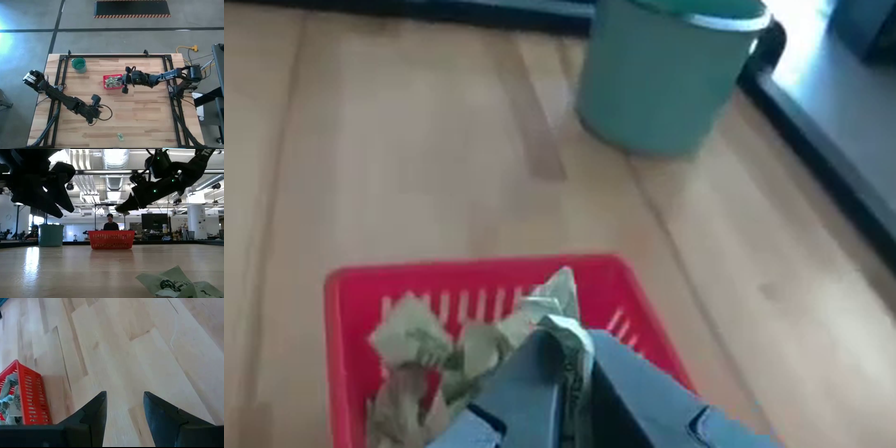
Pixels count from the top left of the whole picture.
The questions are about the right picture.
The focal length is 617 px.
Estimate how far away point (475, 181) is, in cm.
35.2
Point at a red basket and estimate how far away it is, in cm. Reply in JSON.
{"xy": [350, 307], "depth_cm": 20.8}
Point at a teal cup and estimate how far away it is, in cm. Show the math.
Location: (675, 51)
Edges: (593, 13), (730, 99)
Apparent span = √((730 - 593)² + (99 - 13)²) = 162 px
Actual span ≈ 10.2 cm
Depth = focal length · actual span / apparent span = 617 · 10.2 / 162 = 38.8 cm
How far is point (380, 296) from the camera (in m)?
0.214
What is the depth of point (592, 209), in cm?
35.3
